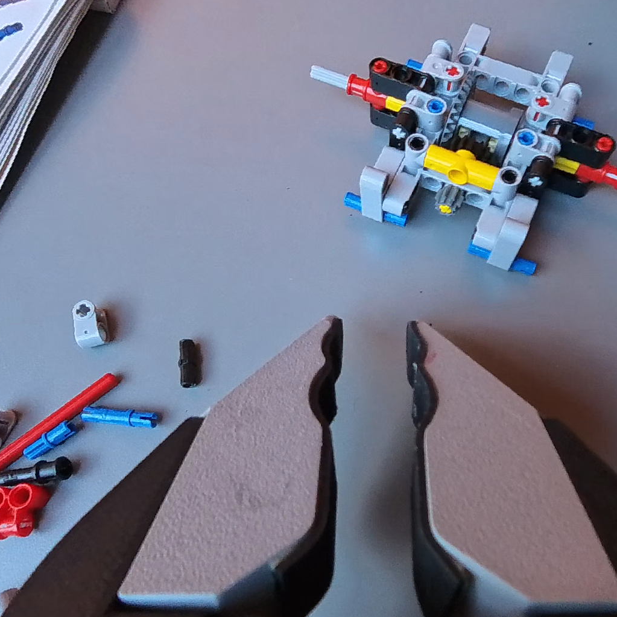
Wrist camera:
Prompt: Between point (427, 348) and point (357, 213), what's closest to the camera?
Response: point (427, 348)

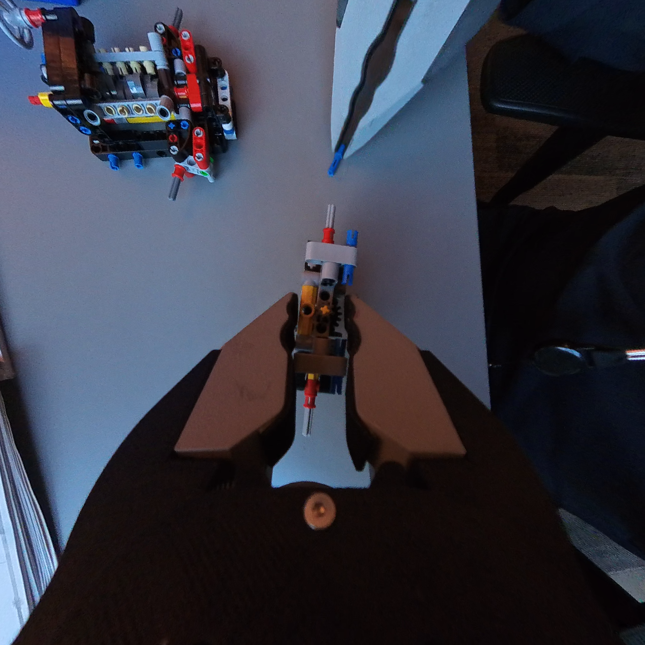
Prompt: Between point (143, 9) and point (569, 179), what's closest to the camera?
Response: point (143, 9)

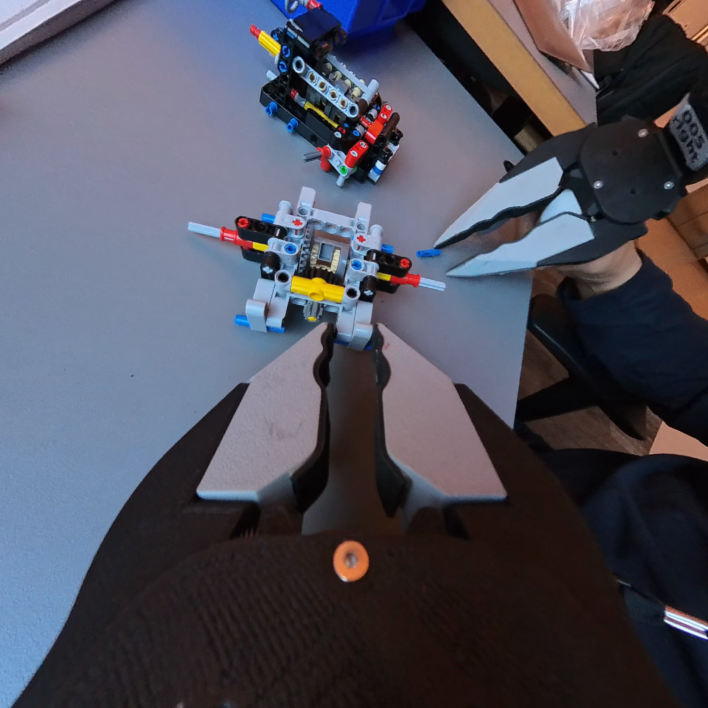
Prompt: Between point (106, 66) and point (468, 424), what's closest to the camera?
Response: point (468, 424)

